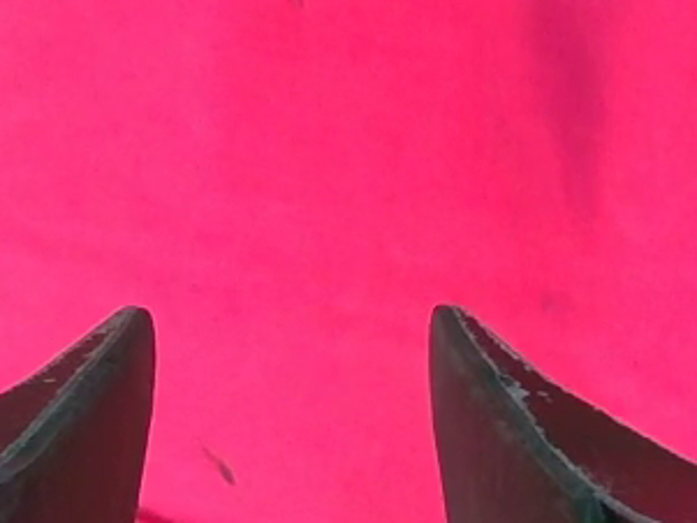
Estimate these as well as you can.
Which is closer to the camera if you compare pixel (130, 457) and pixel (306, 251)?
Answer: I'd say pixel (130, 457).
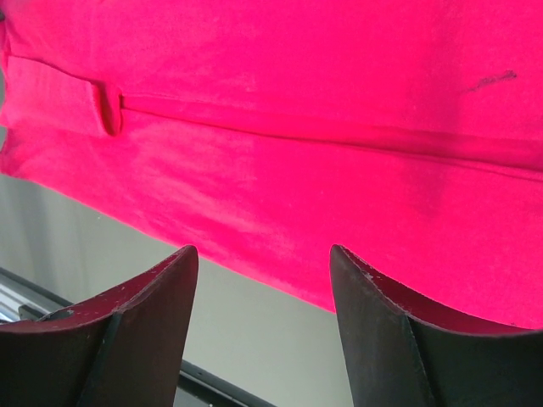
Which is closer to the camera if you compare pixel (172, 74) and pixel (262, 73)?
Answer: I'd say pixel (262, 73).
